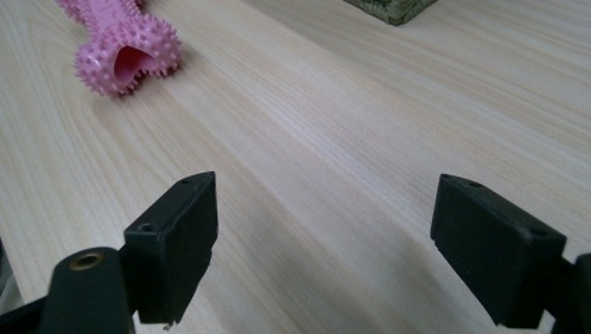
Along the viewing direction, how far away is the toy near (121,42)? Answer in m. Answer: Roughly 0.164 m
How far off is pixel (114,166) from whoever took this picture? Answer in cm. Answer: Roughly 15.8 cm
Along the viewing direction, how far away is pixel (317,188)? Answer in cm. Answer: Roughly 13.6 cm
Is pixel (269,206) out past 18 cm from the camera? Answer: No
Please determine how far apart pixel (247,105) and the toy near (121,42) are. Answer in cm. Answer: Roughly 7.6 cm
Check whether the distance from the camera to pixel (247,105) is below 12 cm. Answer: No
